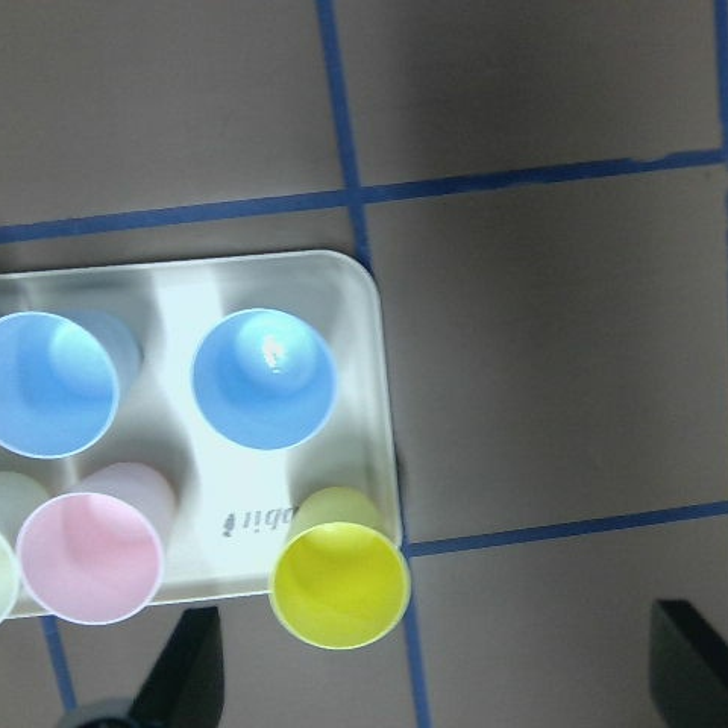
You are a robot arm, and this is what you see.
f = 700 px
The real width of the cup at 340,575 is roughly 7.9 centimeters.
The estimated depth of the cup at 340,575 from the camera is 43.5 centimeters.
